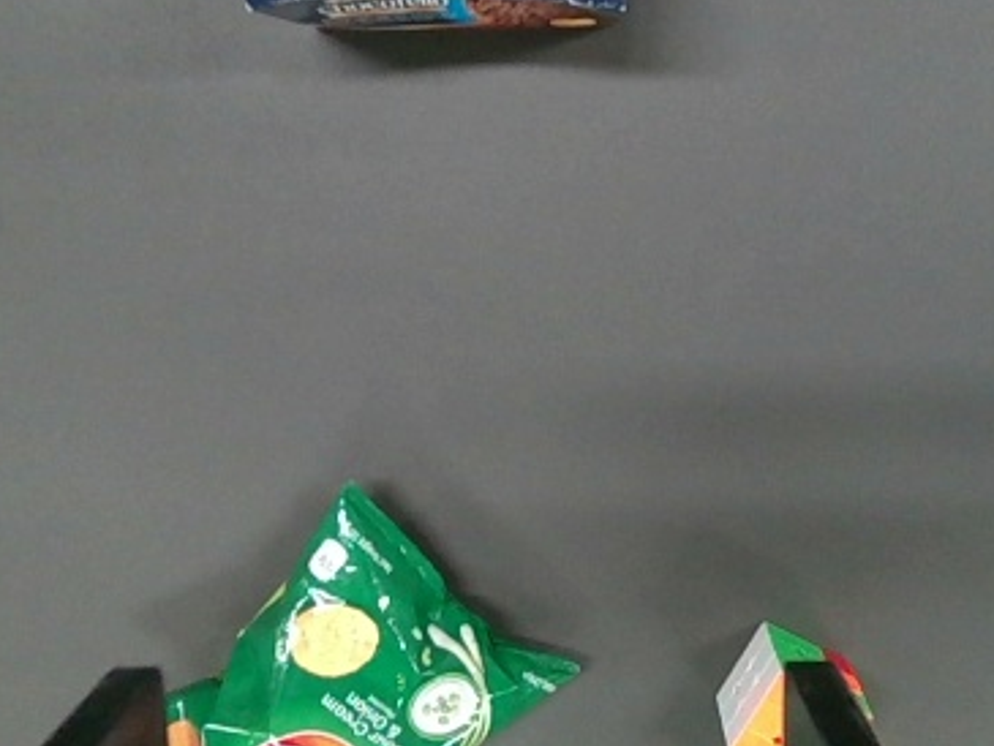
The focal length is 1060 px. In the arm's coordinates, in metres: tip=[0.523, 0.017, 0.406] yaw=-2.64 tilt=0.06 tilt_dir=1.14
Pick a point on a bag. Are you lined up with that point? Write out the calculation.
Bag: at (352, 701)
Going straight down, the gripper lands at: (549, 279)
Offset right in the picture ≈ -0.103 m
Offset up in the picture ≈ -0.214 m
Picture right, in the arm's axes = (cos(yaw), sin(yaw)) = (cos(-2.64), sin(-2.64)) = (-0.877, -0.481)
Picture up, in the arm's axes = (-sin(yaw), cos(yaw)) = (0.481, -0.877)
Move = offset right × picture right + offset up × picture up = -0.103 × (-0.877, -0.481) + (-0.214) × (0.481, -0.877) = (-0.013, 0.237) m
Target = tip + move = (0.523, 0.017) + (-0.013, 0.237) = (0.510, 0.254) m
Distance to move = √((-0.013)² + 0.237²) = 0.237 m
Lined up (within 0.02 m)? 0.237 ≥ 0.02, so no
